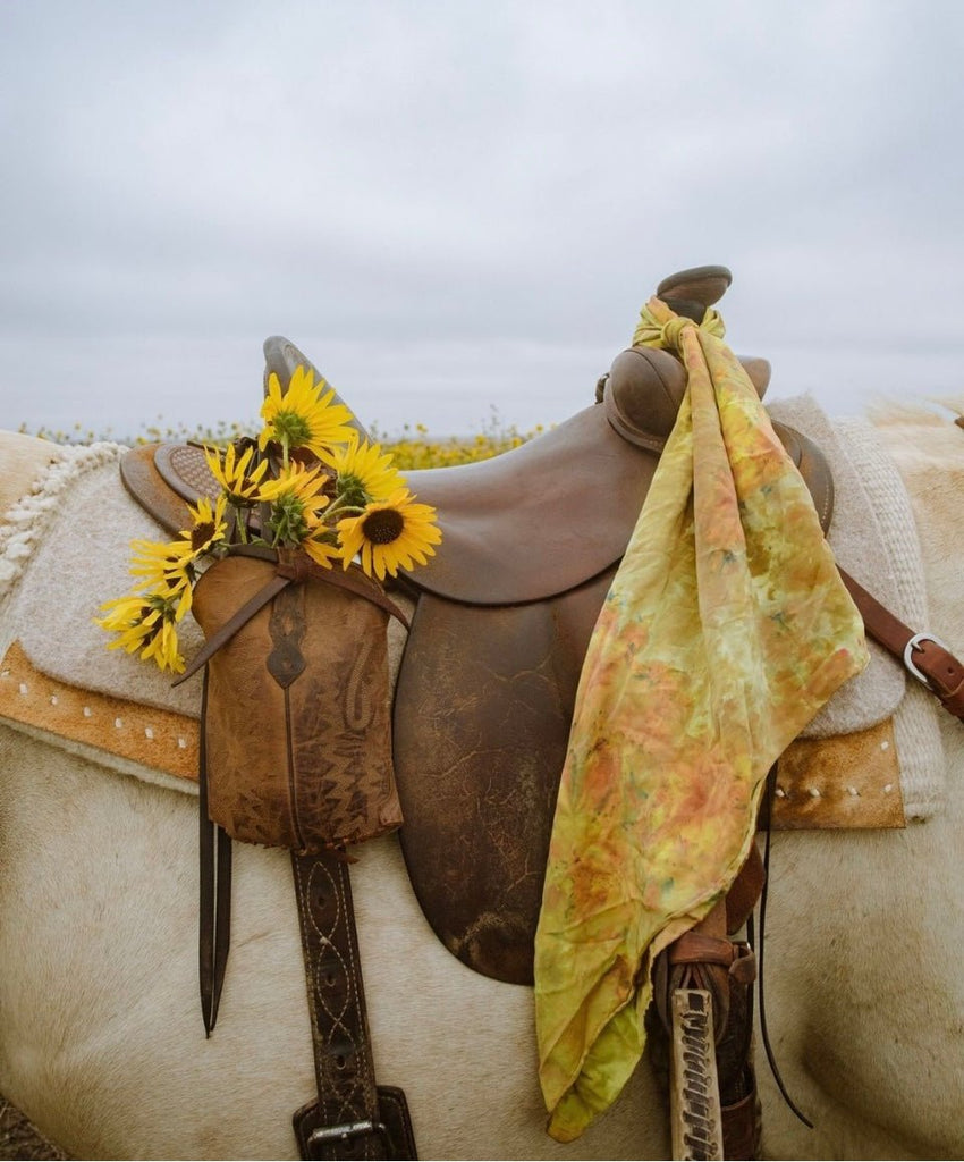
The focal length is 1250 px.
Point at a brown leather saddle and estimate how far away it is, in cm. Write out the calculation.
Position in the image: (507, 632)
Opposite edges: (431, 923), (686, 272)
Size in the image = sqrt((686 - 431)**2 + (923 - 272)**2) = 699 px
True size ~ 68.1 cm
Depth = focal length * true size / size in the image = 1250 * 68.1 / 699 = 121.8 cm
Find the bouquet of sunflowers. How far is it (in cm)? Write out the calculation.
Position in the image: (279, 514)
Opposite edges: (98, 621), (386, 453)
Size in the image = sqrt((386 - 98)**2 + (621 - 453)**2) = 333 px
True size ~ 30.6 cm
Depth = focal length * true size / size in the image = 1250 * 30.6 / 333 = 114.9 cm
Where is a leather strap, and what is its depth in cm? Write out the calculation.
Position in the image: (211, 897)
Opposite edges: (204, 673), (208, 1035)
Size in the image = sqrt((208 - 204)**2 + (1035 - 673)**2) = 362 px
True size ~ 33.5 cm
Depth = focal length * true size / size in the image = 1250 * 33.5 / 362 = 115.7 cm
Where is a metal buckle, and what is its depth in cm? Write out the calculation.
Position in the image: (348, 1133)
Opposite edges: (307, 1138), (387, 1130)
Size in the image = sqrt((387 - 307)**2 + (1138 - 1130)**2) = 80 px
True size ~ 7.4 cm
Depth = focal length * true size / size in the image = 1250 * 7.4 / 80 = 115.6 cm
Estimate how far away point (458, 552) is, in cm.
125.1
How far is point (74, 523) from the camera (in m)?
1.269
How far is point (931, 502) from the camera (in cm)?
136.1
